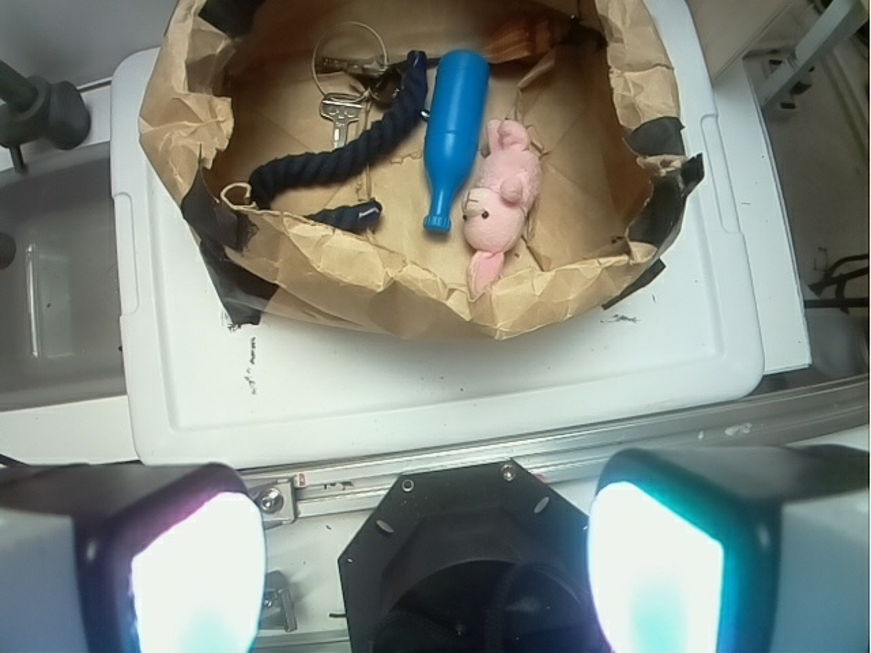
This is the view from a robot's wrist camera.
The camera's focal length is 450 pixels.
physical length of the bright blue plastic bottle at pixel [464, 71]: 11.5 cm
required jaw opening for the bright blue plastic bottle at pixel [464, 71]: 3.1 cm
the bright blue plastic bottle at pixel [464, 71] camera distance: 27.4 cm
